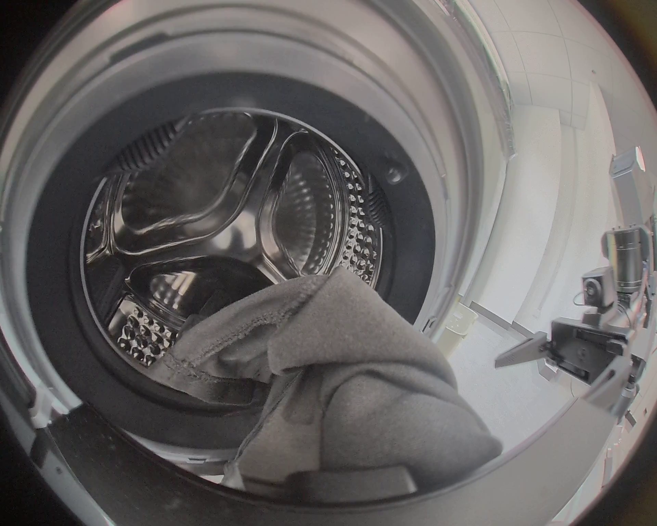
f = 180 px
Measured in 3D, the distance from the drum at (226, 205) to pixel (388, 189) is 11.0 in.
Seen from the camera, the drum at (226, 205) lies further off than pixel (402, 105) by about 8.3 in.
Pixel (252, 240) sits 13.1 in from the camera.
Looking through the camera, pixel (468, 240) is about 6.8 in away.
